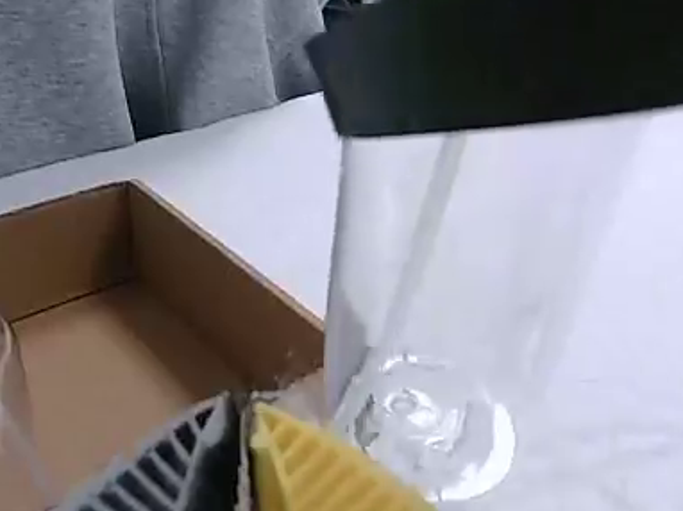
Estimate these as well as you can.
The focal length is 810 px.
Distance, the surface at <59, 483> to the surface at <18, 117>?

Around 24.9 centimeters.

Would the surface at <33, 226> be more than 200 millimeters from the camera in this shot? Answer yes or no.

Yes

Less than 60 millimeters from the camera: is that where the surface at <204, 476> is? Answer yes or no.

No

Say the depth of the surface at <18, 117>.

45.1 centimeters, roughly.

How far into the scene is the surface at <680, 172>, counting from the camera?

49.3 centimeters or so.

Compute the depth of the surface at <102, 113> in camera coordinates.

Its depth is about 48.1 centimeters.

